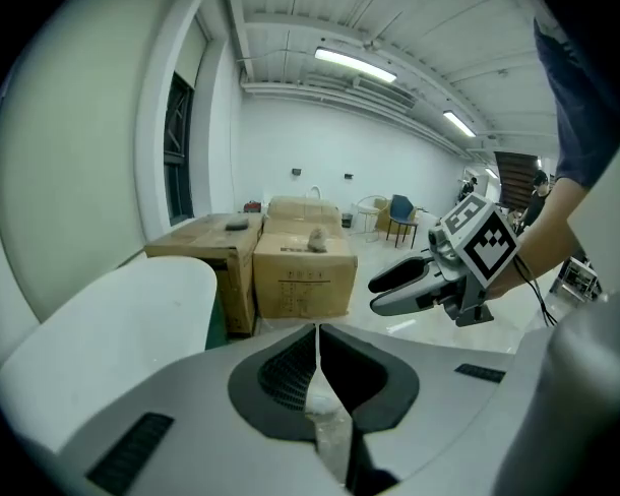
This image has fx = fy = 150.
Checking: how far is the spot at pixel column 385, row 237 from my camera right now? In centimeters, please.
262.2 cm
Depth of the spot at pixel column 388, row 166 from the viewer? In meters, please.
2.882 m
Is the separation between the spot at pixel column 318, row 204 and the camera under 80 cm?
No
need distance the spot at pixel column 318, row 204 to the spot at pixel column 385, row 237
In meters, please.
1.986 m
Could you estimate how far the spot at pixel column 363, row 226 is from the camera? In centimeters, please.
267.6 cm
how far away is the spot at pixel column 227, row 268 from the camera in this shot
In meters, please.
0.571 m
